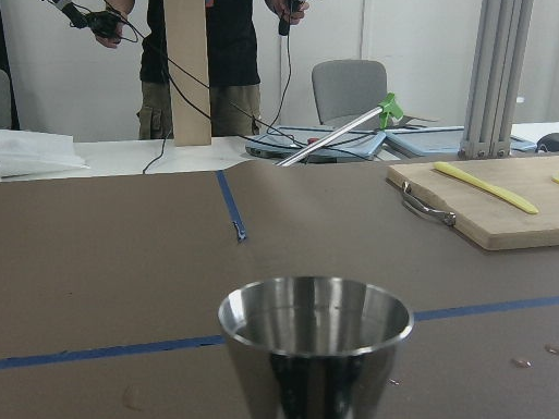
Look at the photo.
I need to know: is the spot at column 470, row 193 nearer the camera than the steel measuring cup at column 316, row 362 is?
no
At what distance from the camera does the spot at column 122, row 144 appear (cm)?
130.5 centimetres
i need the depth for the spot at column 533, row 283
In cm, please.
40.5 centimetres
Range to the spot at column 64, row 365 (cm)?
30.6 centimetres
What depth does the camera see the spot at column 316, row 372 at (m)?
0.139 metres
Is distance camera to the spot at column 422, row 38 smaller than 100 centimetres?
no
